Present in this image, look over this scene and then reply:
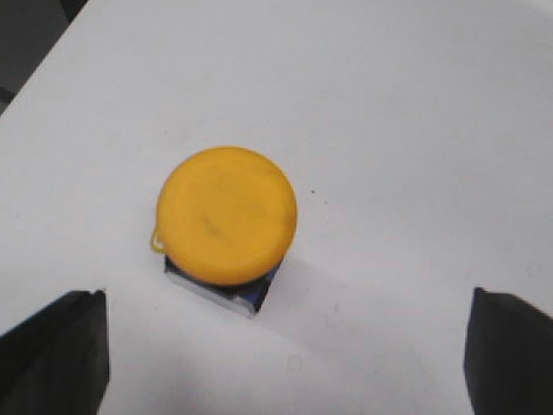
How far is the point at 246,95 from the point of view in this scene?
9.93 inches

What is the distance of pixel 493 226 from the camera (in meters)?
0.240

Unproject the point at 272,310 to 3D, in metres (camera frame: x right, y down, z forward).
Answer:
(-0.002, 0.040, 0.223)

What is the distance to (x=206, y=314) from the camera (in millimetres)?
220

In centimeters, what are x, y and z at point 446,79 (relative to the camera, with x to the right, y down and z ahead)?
(7.8, -5.9, 26.2)

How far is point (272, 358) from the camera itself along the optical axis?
21.7 centimetres

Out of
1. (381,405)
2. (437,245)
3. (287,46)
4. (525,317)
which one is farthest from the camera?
(287,46)

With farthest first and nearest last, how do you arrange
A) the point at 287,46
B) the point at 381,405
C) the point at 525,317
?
1. the point at 287,46
2. the point at 381,405
3. the point at 525,317

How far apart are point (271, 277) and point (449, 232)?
8.4 cm

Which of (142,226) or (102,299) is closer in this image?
(102,299)

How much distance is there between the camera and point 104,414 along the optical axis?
0.678ft

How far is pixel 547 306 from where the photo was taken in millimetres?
231

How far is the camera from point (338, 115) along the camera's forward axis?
0.252 m

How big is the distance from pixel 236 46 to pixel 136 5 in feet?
0.162

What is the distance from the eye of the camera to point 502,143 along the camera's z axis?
25.3 centimetres

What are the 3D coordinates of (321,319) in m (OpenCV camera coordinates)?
(0.017, 0.043, 0.223)

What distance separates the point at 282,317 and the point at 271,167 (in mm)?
80

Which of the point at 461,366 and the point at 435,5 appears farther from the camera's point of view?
the point at 435,5

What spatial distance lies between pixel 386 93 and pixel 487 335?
168 millimetres

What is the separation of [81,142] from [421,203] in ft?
0.472

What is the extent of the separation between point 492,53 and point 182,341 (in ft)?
0.625

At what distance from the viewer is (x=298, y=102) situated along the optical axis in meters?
0.253

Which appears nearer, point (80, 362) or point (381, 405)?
point (80, 362)
